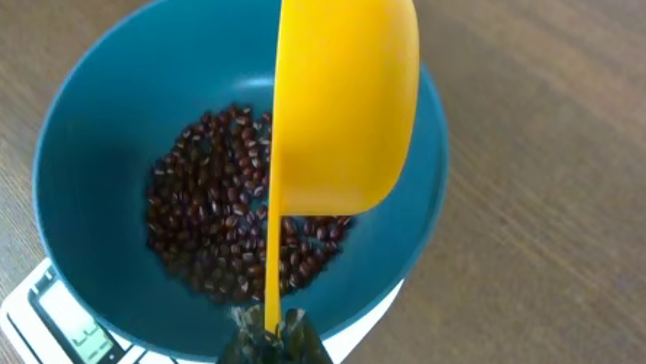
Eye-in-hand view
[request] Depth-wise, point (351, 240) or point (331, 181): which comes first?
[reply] Point (331, 181).
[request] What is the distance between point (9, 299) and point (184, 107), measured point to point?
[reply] About 0.145 meters.
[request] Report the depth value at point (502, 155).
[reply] About 0.299 meters.
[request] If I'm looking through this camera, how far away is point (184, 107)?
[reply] About 0.256 meters.
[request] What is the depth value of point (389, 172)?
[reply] About 0.110 meters.
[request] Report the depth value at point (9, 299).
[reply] About 0.251 meters.
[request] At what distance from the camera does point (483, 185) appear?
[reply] About 0.292 meters.
